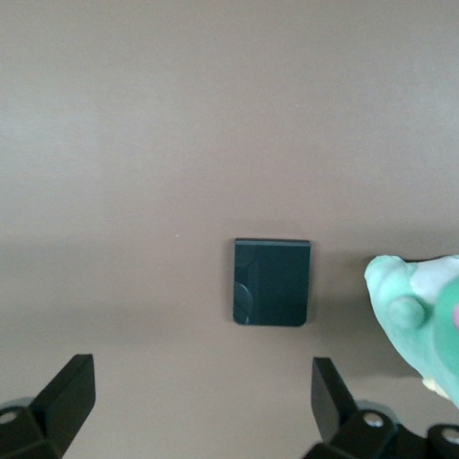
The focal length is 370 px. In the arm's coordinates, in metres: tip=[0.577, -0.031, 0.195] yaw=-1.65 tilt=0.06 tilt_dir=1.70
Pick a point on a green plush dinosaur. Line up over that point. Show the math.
Green plush dinosaur: at (456, 315)
Spot straight below the gripper: (230, 264)
Error right in the picture: about 0.144 m
Error up in the picture: about -0.001 m
Picture right, in the arm's axes = (cos(yaw), sin(yaw)) = (cos(-1.65), sin(-1.65)) = (-0.079, -0.997)
Picture up, in the arm's axes = (-sin(yaw), cos(yaw)) = (0.997, -0.079)
Move = error right * picture right + error up * picture up = 0.144 * (-0.079, -0.997) + (-0.001) * (0.997, -0.079) = (-0.012, -0.143) m
Goal = tip + move = (0.577, -0.031) + (-0.012, -0.143) = (0.565, -0.174) m
Distance to move = sqrt((-0.012)^2 + (-0.143)^2) = 0.144 m
Already lined up (within 0.02 m)? 0.144 >= 0.02, so no
